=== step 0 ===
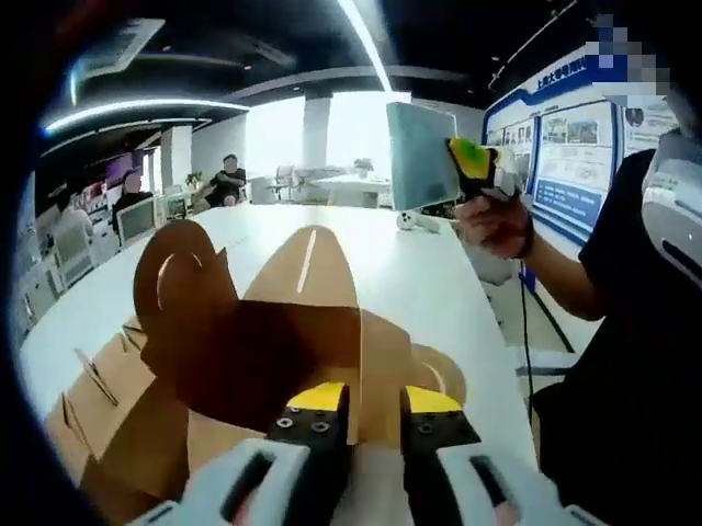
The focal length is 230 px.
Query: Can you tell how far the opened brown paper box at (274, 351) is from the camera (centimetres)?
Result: 20.3
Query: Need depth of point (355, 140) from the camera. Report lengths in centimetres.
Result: 355.3
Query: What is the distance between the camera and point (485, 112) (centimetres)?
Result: 289.6
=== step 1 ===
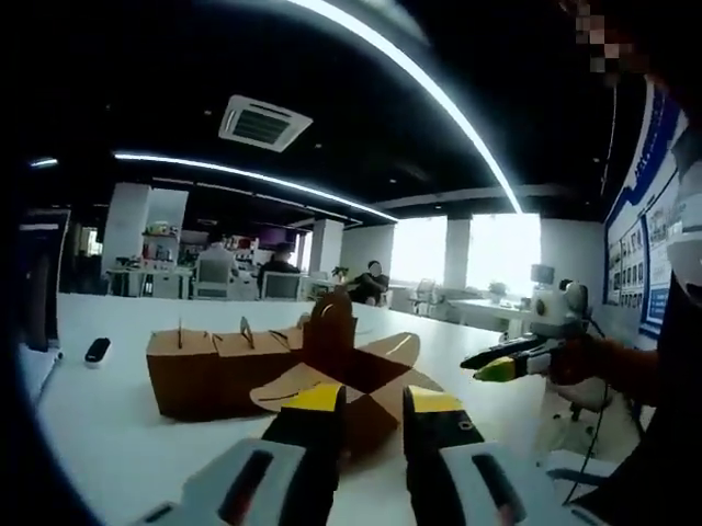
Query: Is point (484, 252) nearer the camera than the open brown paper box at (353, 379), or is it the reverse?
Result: open brown paper box at (353, 379)
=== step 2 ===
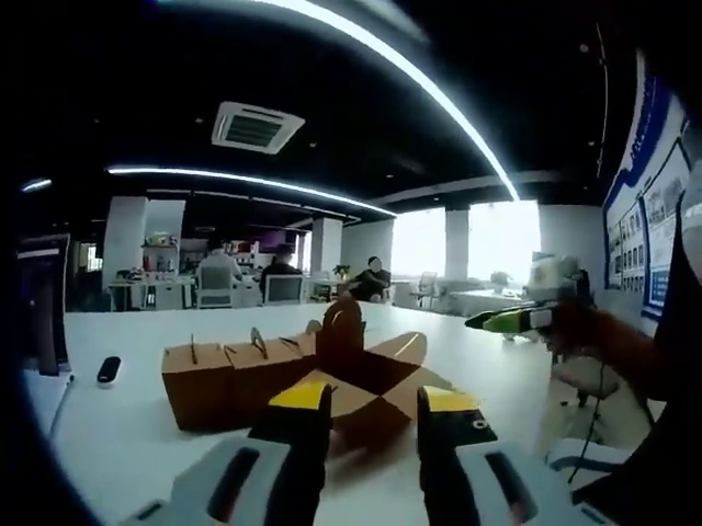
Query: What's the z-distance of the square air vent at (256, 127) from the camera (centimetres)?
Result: 179.7
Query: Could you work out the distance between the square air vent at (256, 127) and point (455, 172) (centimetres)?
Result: 304.7
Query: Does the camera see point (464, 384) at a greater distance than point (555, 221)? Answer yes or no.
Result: No.
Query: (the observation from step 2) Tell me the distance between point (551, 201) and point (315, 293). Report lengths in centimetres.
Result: 482.3
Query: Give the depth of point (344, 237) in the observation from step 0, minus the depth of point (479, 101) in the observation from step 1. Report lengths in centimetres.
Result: -87.3
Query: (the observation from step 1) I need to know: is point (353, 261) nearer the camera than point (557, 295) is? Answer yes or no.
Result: No.
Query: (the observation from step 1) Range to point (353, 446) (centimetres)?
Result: 20.9
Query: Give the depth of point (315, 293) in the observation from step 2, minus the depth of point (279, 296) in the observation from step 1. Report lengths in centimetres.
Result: 211.3
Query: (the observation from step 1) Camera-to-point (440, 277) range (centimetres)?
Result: 451.2
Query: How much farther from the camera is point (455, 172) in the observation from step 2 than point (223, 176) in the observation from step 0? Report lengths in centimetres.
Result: 76.9
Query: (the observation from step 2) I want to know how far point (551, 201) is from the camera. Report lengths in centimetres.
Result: 293.5
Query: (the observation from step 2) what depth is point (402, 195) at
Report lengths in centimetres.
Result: 438.0
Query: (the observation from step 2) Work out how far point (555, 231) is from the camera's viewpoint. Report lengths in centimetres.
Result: 297.8
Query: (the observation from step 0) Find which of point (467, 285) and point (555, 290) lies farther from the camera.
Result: point (467, 285)
